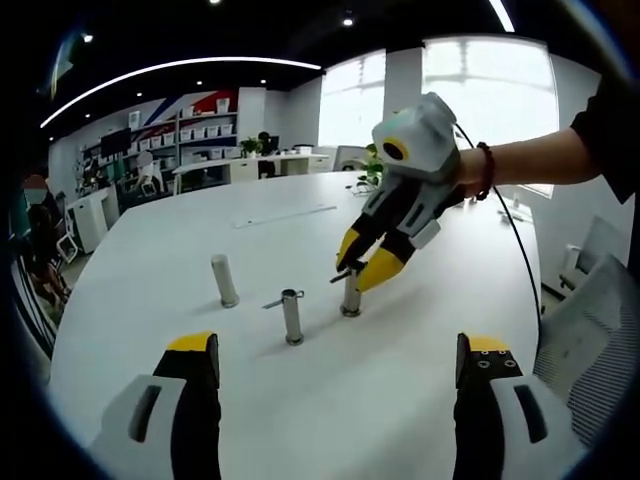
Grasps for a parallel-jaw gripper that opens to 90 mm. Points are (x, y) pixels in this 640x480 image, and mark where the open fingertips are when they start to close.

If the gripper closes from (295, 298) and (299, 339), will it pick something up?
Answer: Yes

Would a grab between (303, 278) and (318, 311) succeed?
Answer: No

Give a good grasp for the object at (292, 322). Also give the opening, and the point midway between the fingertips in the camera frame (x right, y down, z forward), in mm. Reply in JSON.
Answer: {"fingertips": [[254, 334], [310, 304]], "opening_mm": 64, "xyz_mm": [-45, 70, 184]}

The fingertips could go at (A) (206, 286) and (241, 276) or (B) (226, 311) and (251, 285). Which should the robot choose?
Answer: A

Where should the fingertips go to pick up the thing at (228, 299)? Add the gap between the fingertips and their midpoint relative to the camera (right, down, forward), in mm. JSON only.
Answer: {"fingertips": [[207, 284], [240, 276]], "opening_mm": 42, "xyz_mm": [-129, 44, 225]}

